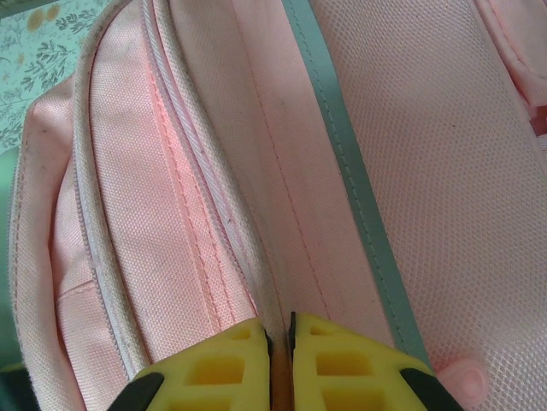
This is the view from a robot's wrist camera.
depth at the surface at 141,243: 110mm
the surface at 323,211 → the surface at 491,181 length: 63mm
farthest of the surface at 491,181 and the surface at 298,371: the surface at 491,181
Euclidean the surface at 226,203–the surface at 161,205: 34mm
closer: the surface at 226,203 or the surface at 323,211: the surface at 226,203
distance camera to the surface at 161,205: 114mm
